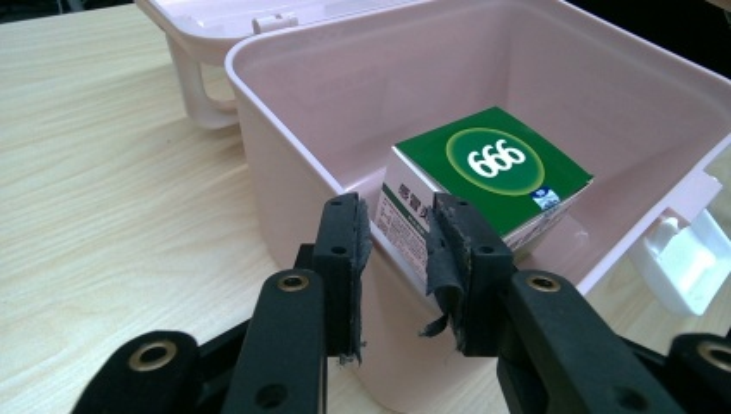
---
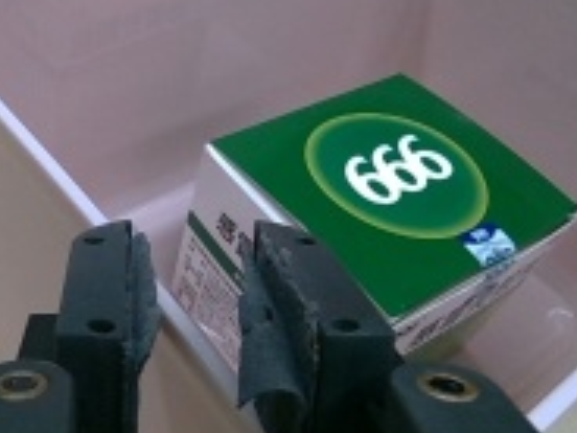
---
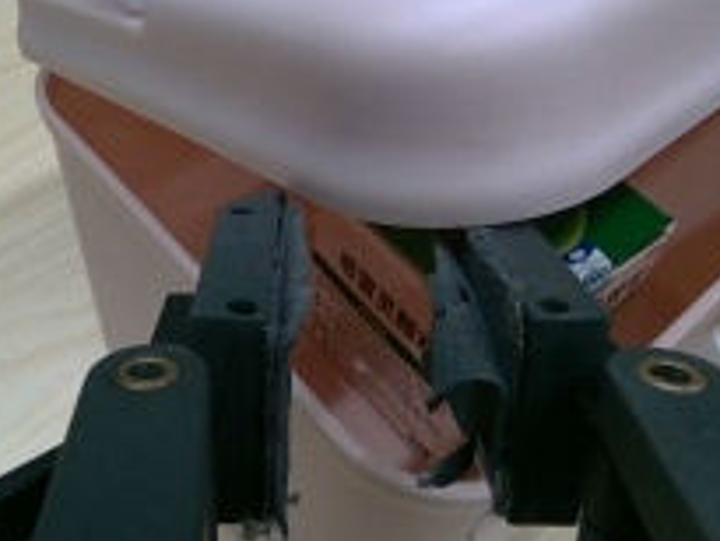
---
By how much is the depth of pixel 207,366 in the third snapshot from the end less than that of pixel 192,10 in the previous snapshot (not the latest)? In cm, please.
17.0

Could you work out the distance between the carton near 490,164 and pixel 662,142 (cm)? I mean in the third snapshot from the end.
11.4

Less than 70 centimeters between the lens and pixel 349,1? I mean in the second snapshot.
Yes

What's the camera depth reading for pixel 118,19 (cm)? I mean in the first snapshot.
40.4

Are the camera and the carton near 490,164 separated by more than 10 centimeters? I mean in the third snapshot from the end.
Yes

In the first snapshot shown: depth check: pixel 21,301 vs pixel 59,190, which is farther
pixel 59,190

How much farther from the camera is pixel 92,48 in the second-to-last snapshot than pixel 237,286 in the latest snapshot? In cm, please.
12.9

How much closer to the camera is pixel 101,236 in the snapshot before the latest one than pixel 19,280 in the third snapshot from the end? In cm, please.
12.0

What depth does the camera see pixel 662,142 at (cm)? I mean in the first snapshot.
22.3

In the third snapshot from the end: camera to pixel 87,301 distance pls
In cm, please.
21.0

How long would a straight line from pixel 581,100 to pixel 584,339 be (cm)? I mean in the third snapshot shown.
3.2

